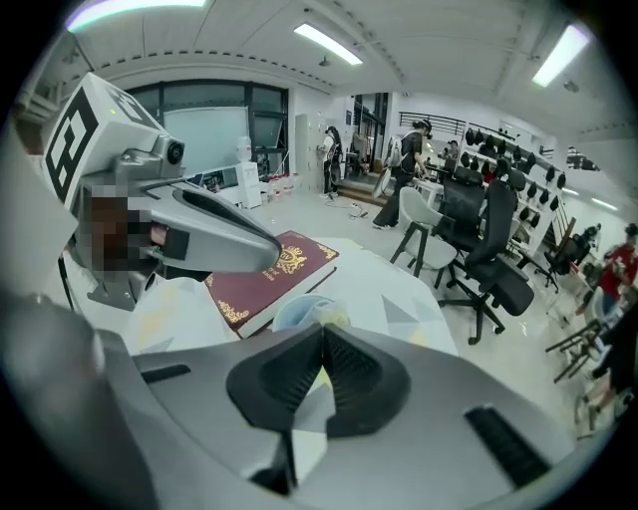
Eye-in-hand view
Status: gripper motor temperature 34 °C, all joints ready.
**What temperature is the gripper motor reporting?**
The gripper motor is reporting 34 °C.

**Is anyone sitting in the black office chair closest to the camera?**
No, that chair is empty.

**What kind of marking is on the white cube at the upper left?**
It has a blocky black-and-white square pattern, like a tracking marker.

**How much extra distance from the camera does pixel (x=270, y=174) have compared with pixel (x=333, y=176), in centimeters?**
64 centimetres

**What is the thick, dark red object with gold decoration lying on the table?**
It is a hardcover book.

